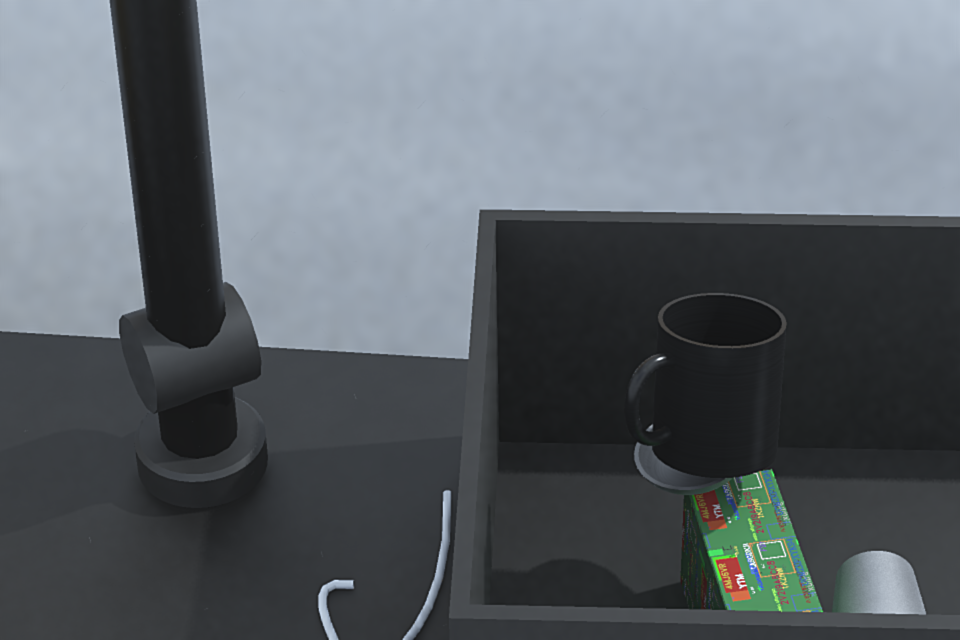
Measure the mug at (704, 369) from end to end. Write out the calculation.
Physical size: about 12.9 cm
Endpoints: (697, 475), (710, 293)
Apparent size = sqrt((710 - 697)^2 + (475 - 293)^2) = 182 px
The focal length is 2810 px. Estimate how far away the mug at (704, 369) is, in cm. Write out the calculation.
Distance = focal length * physical size / apparent size = 2810 * 12.9 / 182 = 199.2 cm
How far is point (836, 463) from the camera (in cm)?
212.0
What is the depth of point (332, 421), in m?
2.17
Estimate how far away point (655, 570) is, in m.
2.04
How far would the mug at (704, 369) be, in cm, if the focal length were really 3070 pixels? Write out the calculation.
Distance = focal length * physical size / apparent size = 3070 * 12.9 / 182 = 217.6 cm
